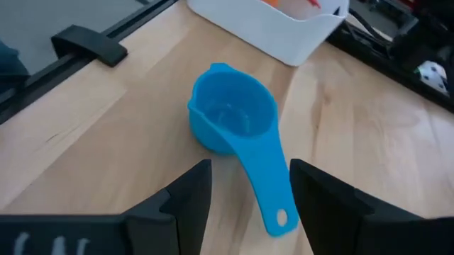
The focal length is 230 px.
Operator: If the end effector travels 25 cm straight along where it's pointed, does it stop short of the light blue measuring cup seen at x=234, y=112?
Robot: No.
